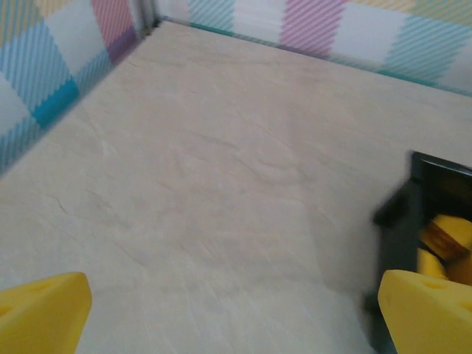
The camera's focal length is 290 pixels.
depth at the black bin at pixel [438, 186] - 26.5 cm
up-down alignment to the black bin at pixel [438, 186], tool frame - down: 5.1 cm
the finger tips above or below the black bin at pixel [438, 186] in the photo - below
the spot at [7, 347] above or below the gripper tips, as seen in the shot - below
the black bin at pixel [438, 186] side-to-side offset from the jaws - right: 19.1 cm
